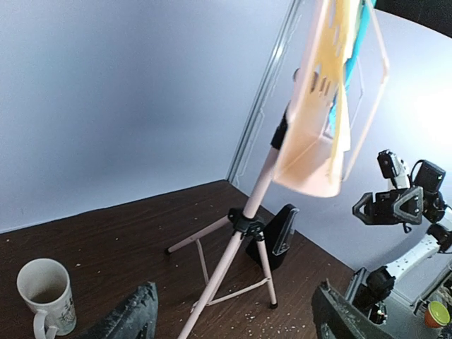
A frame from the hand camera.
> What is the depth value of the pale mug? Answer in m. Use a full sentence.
In camera coordinates, the pale mug has a depth of 0.298 m.
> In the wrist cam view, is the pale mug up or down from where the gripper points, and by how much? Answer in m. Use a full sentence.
In the tool frame, the up-or-down offset from the tool line to the pale mug is 0.202 m down.
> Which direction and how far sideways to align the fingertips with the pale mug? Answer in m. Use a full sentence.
Compared with the fingertips, the pale mug sits off to the side by 0.335 m to the left.
